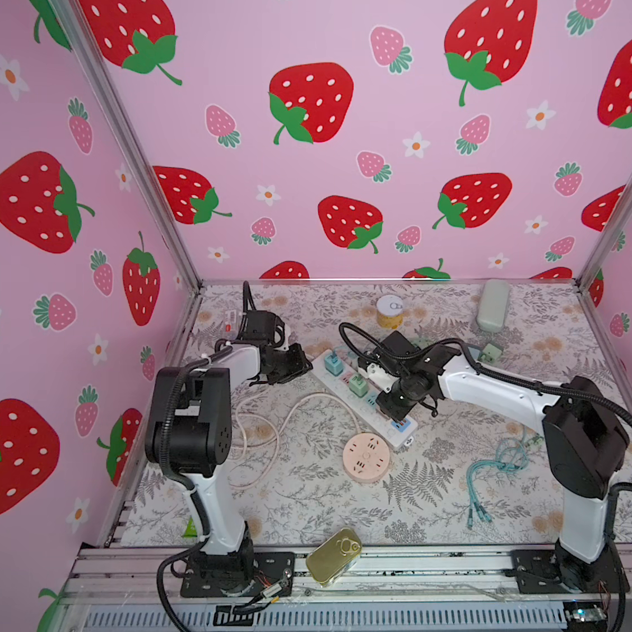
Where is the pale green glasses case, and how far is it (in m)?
(493, 300), 1.162 m
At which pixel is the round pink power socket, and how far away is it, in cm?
(366, 456), 87.3 cm
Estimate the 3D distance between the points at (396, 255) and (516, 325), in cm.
39.4
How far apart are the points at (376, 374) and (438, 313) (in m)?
0.402
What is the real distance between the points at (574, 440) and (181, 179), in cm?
101.8
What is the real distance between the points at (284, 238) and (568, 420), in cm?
90.2
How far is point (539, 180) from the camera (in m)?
1.035
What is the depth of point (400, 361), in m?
0.715
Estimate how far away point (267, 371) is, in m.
0.852
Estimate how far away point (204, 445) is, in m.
0.518
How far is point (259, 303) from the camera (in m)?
1.195
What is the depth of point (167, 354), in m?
1.128
